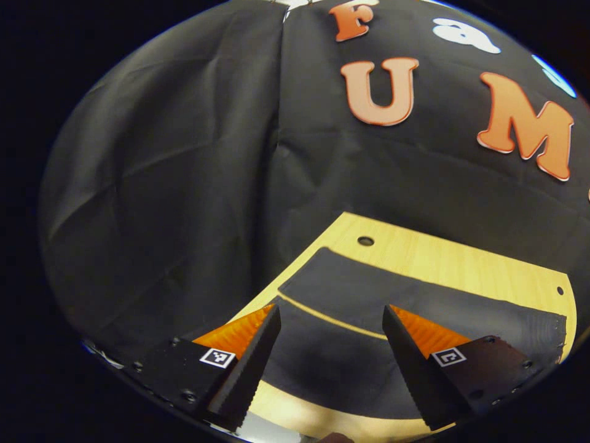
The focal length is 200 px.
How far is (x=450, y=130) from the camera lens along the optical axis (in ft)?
1.25

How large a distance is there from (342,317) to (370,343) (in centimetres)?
9.0

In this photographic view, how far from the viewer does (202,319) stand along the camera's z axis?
32.56 inches

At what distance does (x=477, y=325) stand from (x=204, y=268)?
0.99 m

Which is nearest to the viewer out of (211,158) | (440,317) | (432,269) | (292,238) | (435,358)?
(435,358)

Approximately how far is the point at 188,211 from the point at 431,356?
2.634 feet

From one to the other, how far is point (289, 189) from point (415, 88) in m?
0.72

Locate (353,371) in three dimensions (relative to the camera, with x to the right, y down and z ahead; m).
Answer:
(0.087, 0.305, 0.243)

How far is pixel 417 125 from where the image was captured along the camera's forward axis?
1.504ft

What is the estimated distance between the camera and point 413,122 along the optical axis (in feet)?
1.52

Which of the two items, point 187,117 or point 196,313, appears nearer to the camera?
point 187,117

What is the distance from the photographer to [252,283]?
0.99 meters

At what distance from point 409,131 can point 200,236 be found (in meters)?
0.89

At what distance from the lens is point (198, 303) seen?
805 millimetres

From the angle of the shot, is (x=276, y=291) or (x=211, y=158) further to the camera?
(x=211, y=158)

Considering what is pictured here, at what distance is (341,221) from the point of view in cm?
74.2

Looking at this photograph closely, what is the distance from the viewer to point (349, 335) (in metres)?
0.32

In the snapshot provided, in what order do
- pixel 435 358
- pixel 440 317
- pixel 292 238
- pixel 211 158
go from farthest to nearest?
1. pixel 292 238
2. pixel 211 158
3. pixel 440 317
4. pixel 435 358

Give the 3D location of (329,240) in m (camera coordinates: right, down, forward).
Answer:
(0.112, 0.071, 0.639)

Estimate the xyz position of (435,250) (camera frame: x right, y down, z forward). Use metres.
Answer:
(0.460, 0.110, 0.523)

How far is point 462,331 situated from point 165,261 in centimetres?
99.4

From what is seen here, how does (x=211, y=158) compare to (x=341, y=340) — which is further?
(x=211, y=158)

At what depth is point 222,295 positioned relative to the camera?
0.89 m
